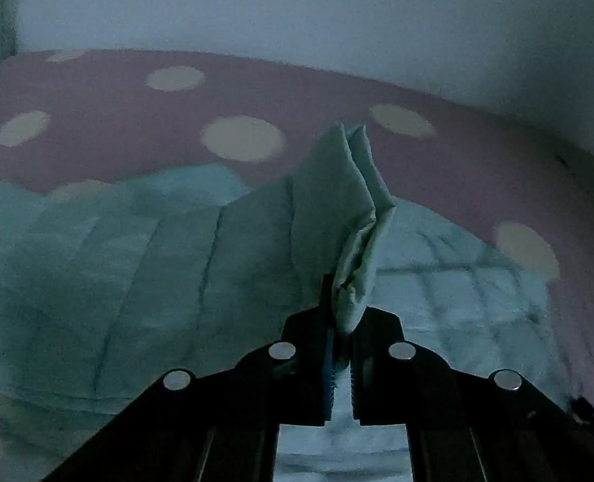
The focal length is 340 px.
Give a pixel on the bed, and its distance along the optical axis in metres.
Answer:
(452, 134), 0.531 metres

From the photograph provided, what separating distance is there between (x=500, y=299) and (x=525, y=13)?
0.615m

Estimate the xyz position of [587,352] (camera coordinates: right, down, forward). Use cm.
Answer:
(33.2, 14.7, 26.8)

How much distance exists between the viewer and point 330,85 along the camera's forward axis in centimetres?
56.8

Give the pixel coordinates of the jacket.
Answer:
[124,264]

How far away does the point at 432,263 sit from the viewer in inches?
12.28

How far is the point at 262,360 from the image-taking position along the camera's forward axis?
0.079 m

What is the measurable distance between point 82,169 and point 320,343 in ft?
1.296

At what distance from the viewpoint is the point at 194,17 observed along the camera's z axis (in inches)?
21.83

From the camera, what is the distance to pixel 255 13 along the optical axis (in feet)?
1.785

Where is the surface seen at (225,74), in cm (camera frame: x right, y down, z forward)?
(-13.8, -29.3, 54.2)

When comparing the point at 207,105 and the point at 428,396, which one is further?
the point at 207,105

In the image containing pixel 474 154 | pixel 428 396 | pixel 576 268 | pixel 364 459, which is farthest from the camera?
pixel 474 154

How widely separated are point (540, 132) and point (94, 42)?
1150mm

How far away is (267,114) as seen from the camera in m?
0.471

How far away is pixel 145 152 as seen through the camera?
0.383 metres

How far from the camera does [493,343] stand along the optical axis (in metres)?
0.267

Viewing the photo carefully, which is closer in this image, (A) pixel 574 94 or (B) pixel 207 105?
(B) pixel 207 105

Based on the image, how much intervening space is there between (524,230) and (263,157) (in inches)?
14.69
